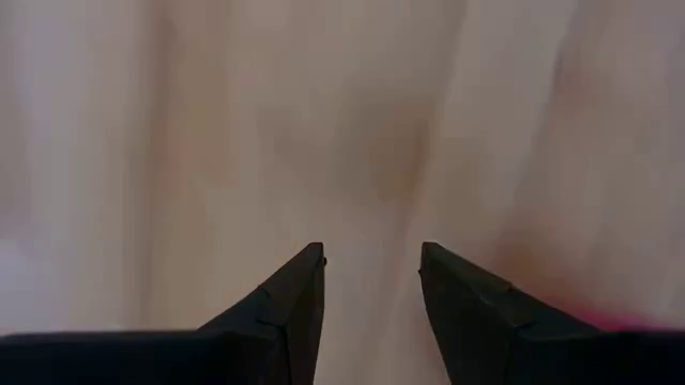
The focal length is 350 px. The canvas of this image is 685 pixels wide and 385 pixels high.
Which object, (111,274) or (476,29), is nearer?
(476,29)

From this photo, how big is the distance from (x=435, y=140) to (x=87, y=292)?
0.688 feet

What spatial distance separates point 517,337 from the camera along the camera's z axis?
0.055 meters

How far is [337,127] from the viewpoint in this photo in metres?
0.170

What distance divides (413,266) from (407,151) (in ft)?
0.201

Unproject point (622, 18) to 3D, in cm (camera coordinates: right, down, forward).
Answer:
(12.5, -8.0, 15.4)

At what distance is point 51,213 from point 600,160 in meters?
0.286

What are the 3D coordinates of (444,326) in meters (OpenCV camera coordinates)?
(0.024, 0.032, 0.085)

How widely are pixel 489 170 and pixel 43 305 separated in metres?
0.259

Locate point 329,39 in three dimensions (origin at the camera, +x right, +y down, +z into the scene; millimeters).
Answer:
(-7, -73, 162)

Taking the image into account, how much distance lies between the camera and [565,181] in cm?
17.1

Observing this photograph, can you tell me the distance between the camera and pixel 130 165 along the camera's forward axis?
179 millimetres

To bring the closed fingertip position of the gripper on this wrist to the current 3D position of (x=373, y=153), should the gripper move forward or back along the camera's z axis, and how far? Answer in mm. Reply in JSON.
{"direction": "forward", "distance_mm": 63}

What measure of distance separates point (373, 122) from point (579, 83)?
0.098 meters

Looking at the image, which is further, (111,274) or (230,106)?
(111,274)

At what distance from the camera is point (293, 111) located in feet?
0.556

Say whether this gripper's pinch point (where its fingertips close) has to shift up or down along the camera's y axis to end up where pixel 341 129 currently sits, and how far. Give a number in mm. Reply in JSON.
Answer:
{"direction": "up", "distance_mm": 51}

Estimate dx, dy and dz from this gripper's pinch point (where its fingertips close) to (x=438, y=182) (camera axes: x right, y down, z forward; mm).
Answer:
(37, -26, 64)

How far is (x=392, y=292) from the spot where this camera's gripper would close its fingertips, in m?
0.086

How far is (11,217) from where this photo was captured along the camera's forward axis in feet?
0.616

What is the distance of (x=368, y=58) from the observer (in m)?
0.163

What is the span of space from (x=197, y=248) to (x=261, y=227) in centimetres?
3.8

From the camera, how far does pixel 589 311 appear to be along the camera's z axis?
18.5 centimetres

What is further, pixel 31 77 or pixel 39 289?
pixel 39 289

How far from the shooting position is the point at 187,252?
0.188m
